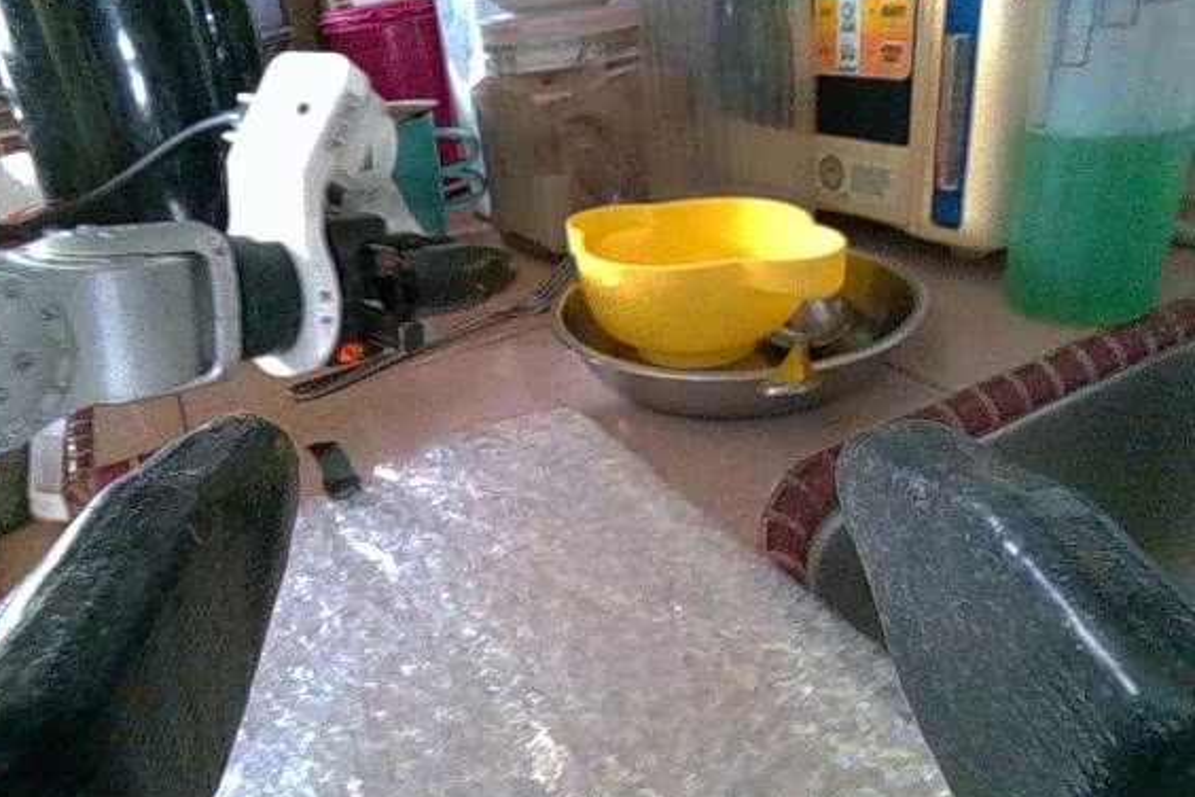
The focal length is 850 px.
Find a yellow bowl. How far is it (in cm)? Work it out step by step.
Position in the image: (689, 278)
Opposite edges: (584, 291), (844, 274)
Size in pixels = √((844 − 584)² + (291 − 274)²) = 261 px
Physical size ≈ 11.2 cm
Depth = focal length × physical size ÷ size in pixels = 850 × 11.2 ÷ 261 = 36.5 cm
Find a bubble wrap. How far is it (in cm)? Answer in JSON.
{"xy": [543, 702], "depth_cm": 21.4}
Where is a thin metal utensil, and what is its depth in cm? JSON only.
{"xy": [532, 308], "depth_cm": 49.1}
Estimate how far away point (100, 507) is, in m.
0.07
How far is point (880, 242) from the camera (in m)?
0.48
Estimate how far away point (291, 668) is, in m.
0.24
